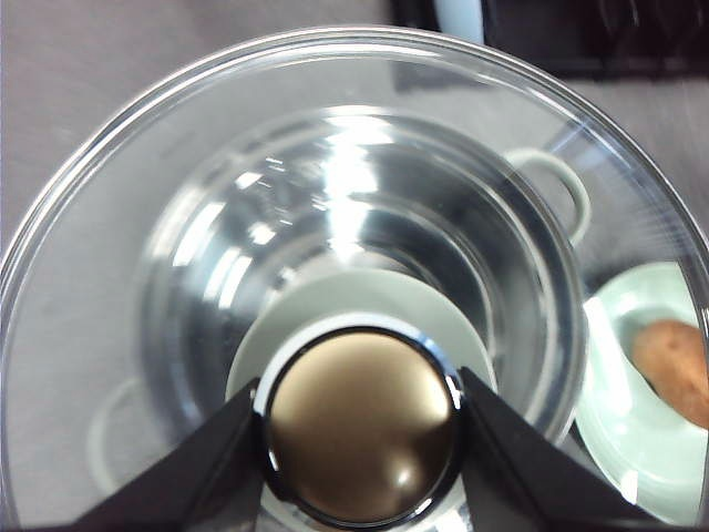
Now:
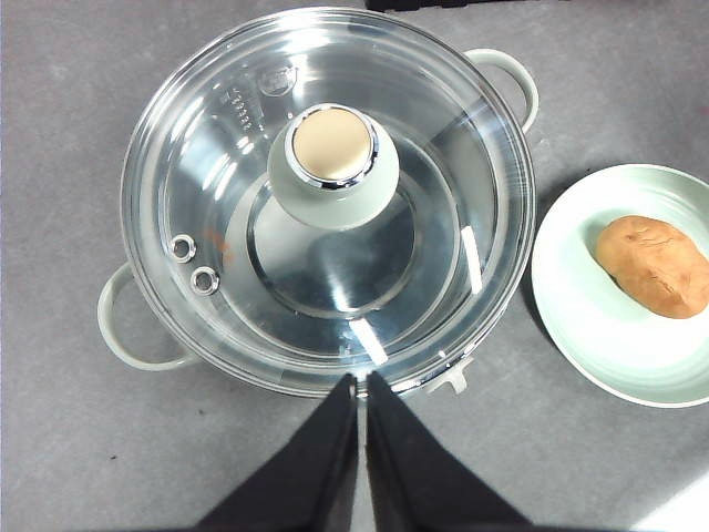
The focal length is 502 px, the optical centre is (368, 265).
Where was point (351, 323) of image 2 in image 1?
hidden
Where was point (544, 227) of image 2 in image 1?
hidden
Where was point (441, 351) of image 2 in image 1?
hidden
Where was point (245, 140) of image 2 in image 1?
[264, 228]
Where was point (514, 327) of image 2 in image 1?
hidden
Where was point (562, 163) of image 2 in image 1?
[597, 256]
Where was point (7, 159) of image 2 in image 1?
[2, 227]
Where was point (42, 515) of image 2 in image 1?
out of view
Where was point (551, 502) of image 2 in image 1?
out of view
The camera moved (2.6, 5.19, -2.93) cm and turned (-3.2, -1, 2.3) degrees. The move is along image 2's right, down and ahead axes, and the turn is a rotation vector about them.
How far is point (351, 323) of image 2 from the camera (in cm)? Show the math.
Same point in image 1: hidden, so can't triangulate
Depth by eye ≈ 38.9 cm
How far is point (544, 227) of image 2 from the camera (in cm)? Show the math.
Same point in image 1: hidden, so can't triangulate
Depth by eye ≈ 43.5 cm
